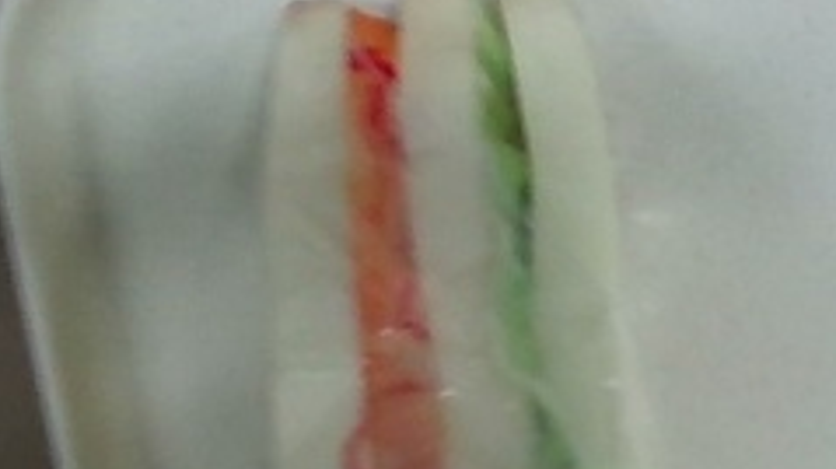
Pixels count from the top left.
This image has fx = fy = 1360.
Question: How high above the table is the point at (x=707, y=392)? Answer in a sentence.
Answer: The point at (x=707, y=392) is 0 millimeters above the table.

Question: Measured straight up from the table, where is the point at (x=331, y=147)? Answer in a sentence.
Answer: Relative to the table, the height of the point at (x=331, y=147) is 78 millimeters.

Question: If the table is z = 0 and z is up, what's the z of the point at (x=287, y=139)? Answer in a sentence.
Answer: The point at (x=287, y=139) is 77 millimeters above the table.

